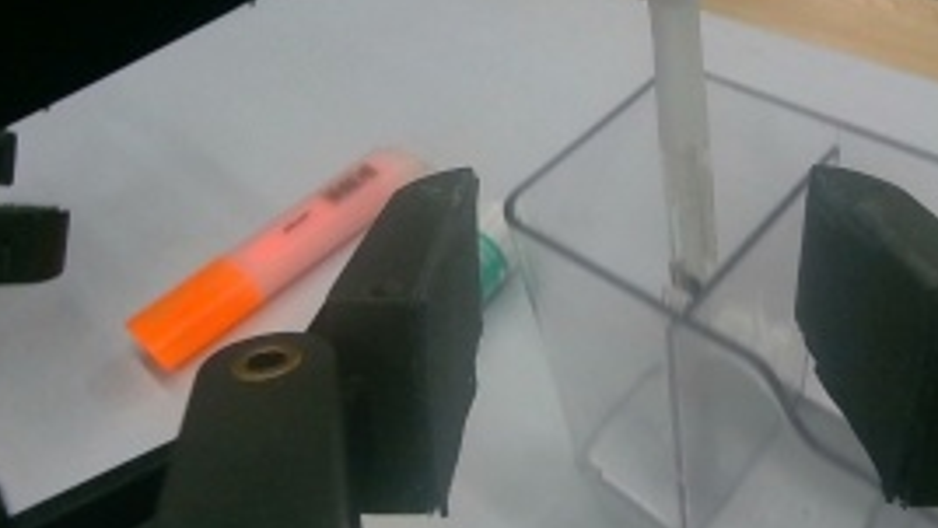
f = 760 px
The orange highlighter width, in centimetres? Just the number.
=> 2.4
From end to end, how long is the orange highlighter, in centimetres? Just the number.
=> 11.8
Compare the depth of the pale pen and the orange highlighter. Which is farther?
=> orange highlighter
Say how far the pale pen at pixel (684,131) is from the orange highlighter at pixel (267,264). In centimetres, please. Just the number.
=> 17.5
